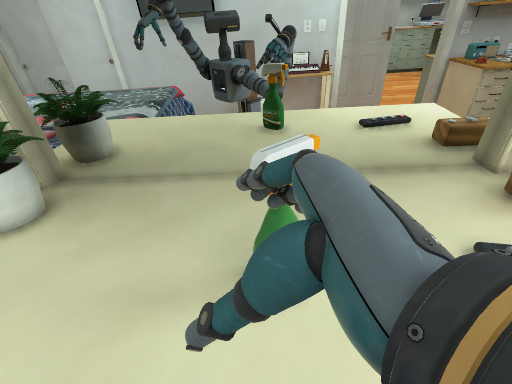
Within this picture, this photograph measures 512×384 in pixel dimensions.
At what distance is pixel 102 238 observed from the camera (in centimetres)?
52.5

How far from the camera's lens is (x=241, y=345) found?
33.0 cm

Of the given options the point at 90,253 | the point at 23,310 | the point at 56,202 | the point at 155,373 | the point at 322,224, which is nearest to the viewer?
the point at 322,224

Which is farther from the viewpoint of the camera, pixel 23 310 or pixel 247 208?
pixel 247 208

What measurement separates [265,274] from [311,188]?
0.041 m

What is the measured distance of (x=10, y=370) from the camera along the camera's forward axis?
1.056 feet

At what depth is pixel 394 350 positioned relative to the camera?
2.49 inches

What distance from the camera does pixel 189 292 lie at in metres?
0.402

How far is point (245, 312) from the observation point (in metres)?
0.117

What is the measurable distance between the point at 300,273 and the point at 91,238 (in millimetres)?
558

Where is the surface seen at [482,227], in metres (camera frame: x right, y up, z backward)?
(0.420, -0.066, -0.483)

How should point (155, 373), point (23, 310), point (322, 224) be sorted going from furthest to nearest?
point (23, 310) > point (155, 373) > point (322, 224)

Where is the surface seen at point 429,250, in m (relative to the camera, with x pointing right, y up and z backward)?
(0.052, -0.018, -0.079)

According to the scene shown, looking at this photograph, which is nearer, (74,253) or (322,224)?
(322,224)

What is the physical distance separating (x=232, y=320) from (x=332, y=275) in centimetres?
6.7

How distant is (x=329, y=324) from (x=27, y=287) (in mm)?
483

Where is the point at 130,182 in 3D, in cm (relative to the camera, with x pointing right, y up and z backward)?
(-34.7, 2.6, -72.1)

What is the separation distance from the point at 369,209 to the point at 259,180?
0.098 meters

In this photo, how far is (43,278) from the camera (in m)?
0.445

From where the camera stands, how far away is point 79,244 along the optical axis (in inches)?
20.23

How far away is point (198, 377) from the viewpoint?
302 millimetres

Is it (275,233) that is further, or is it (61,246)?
(61,246)

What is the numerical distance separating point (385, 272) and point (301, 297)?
0.132 feet
